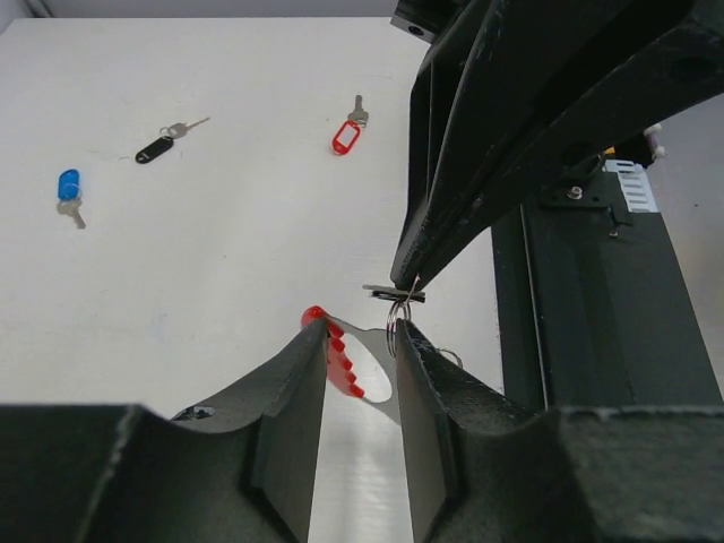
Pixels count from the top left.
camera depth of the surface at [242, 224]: 45 cm
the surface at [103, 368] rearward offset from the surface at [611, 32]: 29 cm
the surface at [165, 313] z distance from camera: 40 cm
